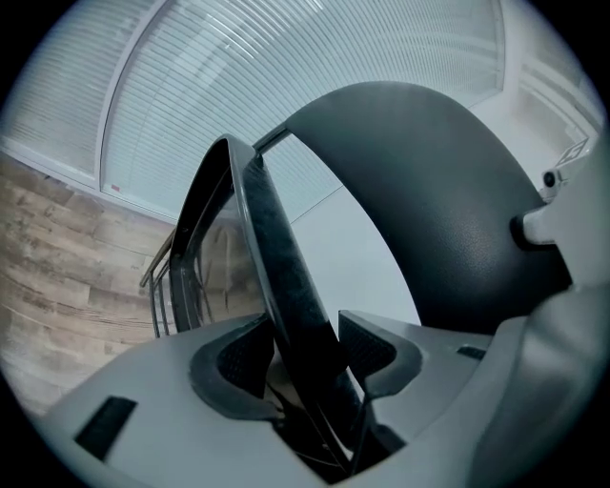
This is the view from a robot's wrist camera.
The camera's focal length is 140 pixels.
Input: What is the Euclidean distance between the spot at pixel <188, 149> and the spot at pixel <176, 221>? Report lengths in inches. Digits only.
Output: 17.9
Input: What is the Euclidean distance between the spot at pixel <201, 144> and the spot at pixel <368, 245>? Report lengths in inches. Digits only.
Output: 35.9
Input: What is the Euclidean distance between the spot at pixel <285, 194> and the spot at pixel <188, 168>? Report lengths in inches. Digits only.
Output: 20.2
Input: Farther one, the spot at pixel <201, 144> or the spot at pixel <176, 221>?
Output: spot at pixel <176, 221>
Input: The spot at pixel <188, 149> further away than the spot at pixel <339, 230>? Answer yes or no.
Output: No.
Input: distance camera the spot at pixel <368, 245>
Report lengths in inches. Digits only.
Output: 29.0
